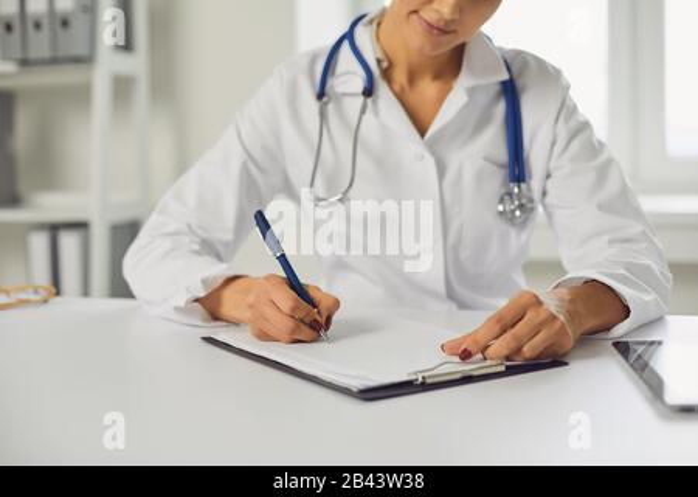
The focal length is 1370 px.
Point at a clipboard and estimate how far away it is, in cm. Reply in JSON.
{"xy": [397, 387], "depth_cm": 109.6}
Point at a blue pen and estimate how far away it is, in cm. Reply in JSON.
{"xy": [284, 263], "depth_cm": 129.4}
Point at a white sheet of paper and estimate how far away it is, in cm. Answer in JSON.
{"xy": [360, 351], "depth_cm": 120.0}
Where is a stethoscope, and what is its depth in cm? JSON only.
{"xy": [517, 163], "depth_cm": 158.9}
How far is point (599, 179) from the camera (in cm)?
153.4
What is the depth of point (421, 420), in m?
1.028
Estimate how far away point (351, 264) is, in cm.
163.4
